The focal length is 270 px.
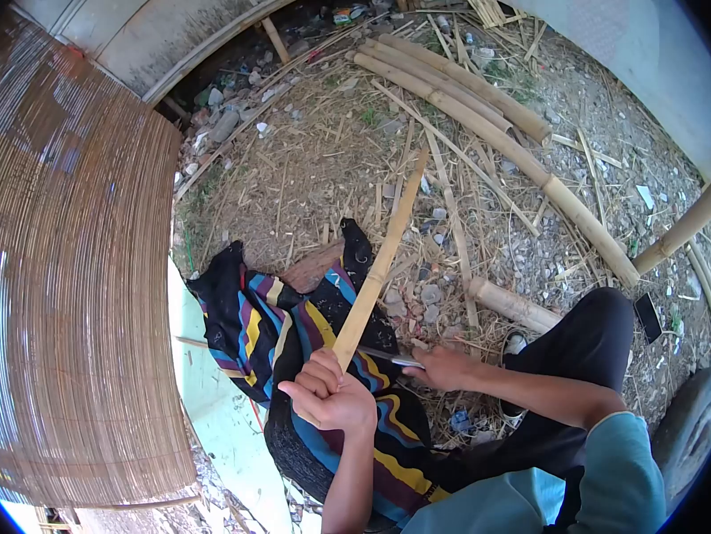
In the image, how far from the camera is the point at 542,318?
2.044ft

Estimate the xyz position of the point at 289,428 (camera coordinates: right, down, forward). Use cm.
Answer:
(-9.1, 23.2, 33.2)

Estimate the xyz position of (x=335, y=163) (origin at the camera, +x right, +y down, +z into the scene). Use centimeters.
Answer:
(-8.0, -41.8, 105.1)

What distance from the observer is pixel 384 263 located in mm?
439

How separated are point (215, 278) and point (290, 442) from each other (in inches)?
34.39

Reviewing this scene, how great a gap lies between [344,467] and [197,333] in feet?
3.422

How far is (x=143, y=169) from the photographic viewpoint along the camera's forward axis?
1.026 metres

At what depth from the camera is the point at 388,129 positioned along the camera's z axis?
1.014 meters

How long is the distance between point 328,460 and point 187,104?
2.635 metres

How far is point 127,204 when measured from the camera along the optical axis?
0.924 metres

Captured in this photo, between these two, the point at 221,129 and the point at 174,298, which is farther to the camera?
the point at 221,129

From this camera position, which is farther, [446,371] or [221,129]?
[221,129]

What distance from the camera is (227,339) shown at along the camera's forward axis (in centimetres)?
96.6

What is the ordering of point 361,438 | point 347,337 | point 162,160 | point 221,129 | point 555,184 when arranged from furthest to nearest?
1. point 221,129
2. point 162,160
3. point 555,184
4. point 347,337
5. point 361,438

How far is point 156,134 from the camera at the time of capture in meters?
1.124

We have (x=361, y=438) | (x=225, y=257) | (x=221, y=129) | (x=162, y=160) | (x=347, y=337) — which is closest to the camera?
(x=361, y=438)

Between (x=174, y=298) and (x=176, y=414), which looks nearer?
(x=176, y=414)

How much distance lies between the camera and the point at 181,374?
3.428 feet

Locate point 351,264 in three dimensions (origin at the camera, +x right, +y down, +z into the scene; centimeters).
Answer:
(-1.2, -0.7, 83.4)

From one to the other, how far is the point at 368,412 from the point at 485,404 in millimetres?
598

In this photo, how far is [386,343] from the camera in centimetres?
78.2

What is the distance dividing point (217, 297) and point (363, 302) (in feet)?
2.708

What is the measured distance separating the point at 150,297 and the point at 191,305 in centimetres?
21.3
